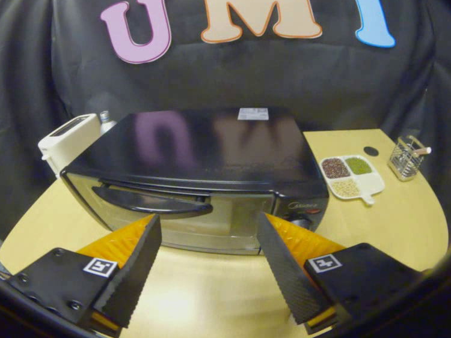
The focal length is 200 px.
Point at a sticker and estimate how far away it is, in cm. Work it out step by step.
Pixel: (253, 113)
Endpoints: (238, 114), (268, 114)
Size in pixels = 268 - 238 = 30 px
True size ≈ 5.1 cm
Depth = focal length * true size / size in pixels = 200 * 5.1 / 30 = 34.0 cm
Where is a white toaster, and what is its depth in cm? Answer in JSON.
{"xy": [68, 141], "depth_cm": 42.3}
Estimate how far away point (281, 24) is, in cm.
44.6
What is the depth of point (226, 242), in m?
0.229
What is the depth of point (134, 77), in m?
0.652
